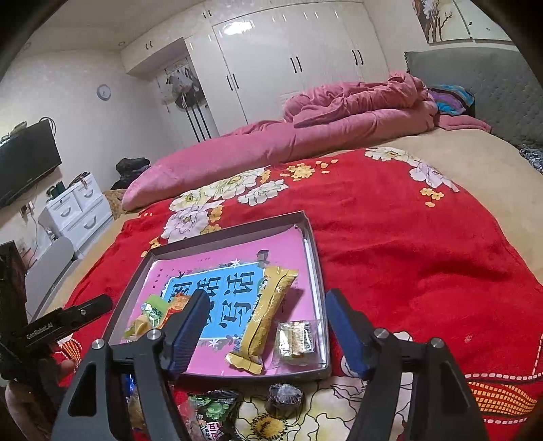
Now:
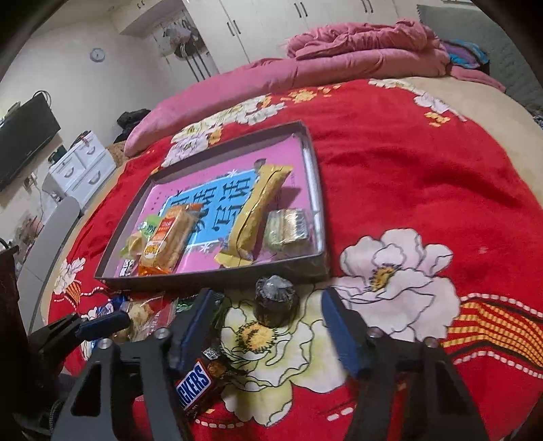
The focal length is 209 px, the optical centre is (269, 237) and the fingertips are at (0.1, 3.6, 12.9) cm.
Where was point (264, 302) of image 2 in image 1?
[277, 405]
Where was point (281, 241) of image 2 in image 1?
[290, 354]
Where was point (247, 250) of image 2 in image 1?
[257, 355]
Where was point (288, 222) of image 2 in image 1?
[296, 335]
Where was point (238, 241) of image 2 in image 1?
[250, 348]
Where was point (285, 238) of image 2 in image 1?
[294, 352]
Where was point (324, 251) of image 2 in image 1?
[328, 361]
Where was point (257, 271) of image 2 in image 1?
[269, 379]
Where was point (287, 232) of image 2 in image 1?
[295, 345]
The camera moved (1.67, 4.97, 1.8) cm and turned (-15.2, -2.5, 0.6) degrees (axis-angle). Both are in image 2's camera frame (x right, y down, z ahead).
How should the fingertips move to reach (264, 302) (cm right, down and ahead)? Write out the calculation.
Match in image 1: (277, 405)
Lens distortion: too large to triangulate
Depth by eye ≈ 13.5 cm
Right of the camera ≈ -0.3 cm
Down from the camera ≈ 4.4 cm
From the fingertips = (right, down, depth) − fingertips = (-0.3, 4.4, 13.5) − (0.1, 3.6, 12.9) = (-0.4, 0.8, 0.6) cm
If I closed now, would that point be between the fingertips? yes
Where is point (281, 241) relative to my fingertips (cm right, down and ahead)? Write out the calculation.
Match in image 1: (290, 354)
Lens distortion: too large to triangulate
Depth by eye ≈ 15.3 cm
Right of the camera = (x − centre x) × depth ÷ focal length = (281 − 269) × 15.3 ÷ 209 = 0.9 cm
Down from the camera = (y − centre y) × depth ÷ focal length = (241 − 237) × 15.3 ÷ 209 = 0.3 cm
From the fingertips = (right, down, depth) − fingertips = (0.9, 0.3, 15.3) − (0.1, 3.6, 12.9) = (0.8, -3.3, 2.4) cm
If I closed now, would that point be between the fingertips? no
